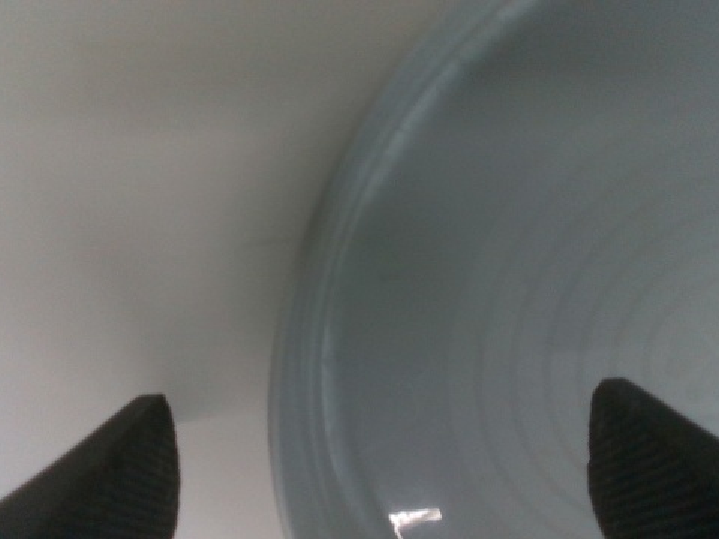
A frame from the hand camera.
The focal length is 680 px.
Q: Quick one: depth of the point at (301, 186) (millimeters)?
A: 121 millimeters from the camera.
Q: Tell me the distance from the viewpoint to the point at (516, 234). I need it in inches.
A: About 5.0 inches.
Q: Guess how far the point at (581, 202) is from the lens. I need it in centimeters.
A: I'd estimate 12.7 centimeters.
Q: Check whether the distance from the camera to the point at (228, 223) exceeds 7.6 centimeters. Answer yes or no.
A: yes
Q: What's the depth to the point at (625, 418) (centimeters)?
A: Looks like 10.4 centimeters.
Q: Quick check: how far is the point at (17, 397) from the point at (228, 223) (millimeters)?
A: It's about 49 millimeters.
